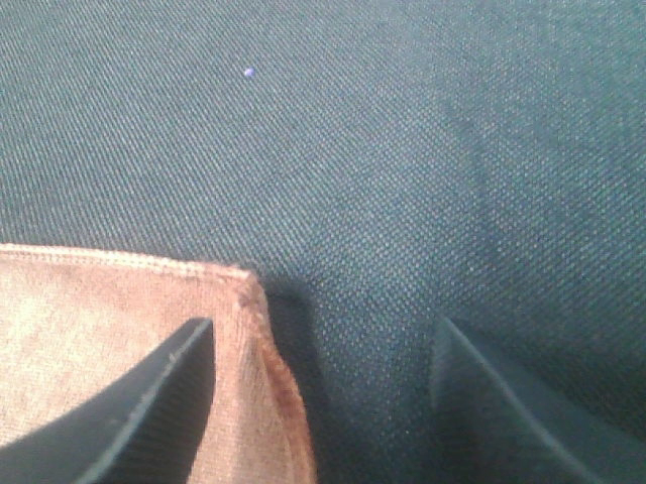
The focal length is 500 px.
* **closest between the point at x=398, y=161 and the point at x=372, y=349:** the point at x=372, y=349
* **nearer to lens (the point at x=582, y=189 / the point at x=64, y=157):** the point at x=582, y=189
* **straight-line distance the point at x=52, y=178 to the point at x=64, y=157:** 0.009 m
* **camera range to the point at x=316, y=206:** 0.158 m
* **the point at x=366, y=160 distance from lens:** 0.161 m
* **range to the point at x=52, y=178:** 0.185 m
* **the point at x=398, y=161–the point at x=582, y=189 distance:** 0.053 m
